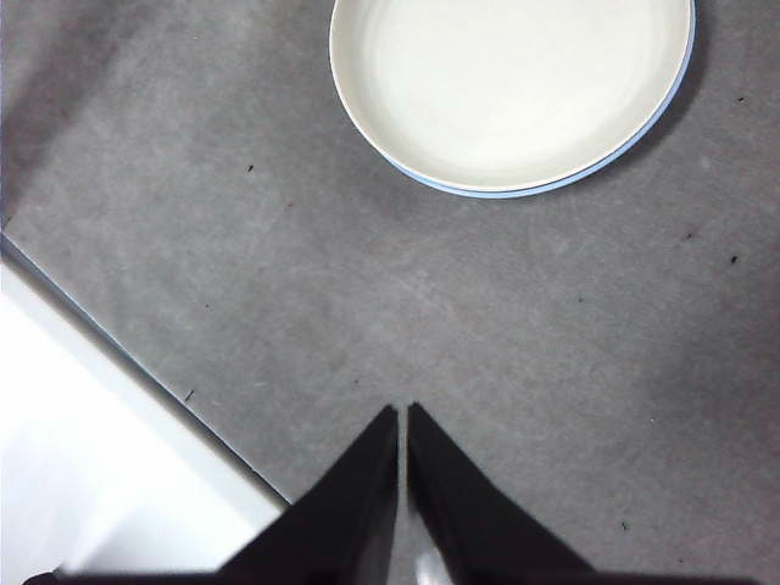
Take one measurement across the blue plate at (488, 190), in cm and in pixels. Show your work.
Real span ≈ 18.4 cm
Opposite edges: (340, 99), (672, 99)
Span in pixels = 672 − 340 = 332 px
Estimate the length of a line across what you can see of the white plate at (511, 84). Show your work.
Real span ≈ 18.4 cm
Opposite edges: (340, 99), (672, 99)
Span in pixels = 672 − 340 = 332 px
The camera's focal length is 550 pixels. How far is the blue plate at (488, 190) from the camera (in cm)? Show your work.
Depth = focal length × real span / span in pixels = 550 × 18.4 / 332 = 30.5 cm
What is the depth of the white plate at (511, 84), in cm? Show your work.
Depth = focal length × real span / span in pixels = 550 × 18.4 / 332 = 30.5 cm
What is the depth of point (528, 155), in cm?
31.9
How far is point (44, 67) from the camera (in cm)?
45.4
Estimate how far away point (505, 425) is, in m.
0.30
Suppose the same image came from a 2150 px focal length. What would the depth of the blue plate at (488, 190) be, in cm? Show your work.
Depth = focal length × real span / span in pixels = 2150 × 18.4 / 332 = 119.2 cm
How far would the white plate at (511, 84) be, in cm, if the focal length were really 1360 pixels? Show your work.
Depth = focal length × real span / span in pixels = 1360 × 18.4 / 332 = 75.4 cm
